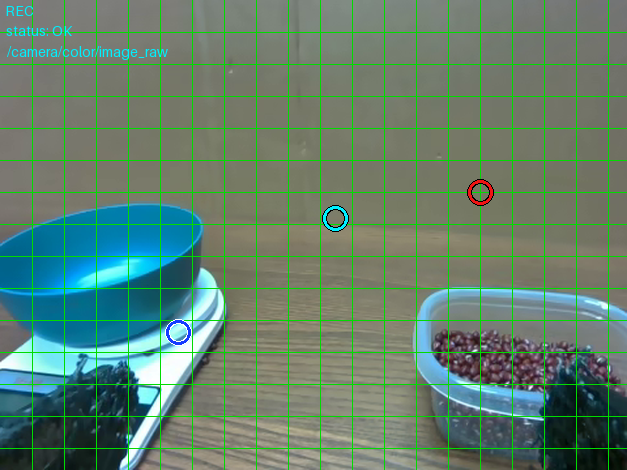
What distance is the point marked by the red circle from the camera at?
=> 56.9 cm
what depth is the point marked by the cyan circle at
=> 64.2 cm
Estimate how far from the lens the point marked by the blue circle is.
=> 36.4 cm
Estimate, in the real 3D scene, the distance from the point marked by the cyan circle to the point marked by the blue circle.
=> 33.1 cm
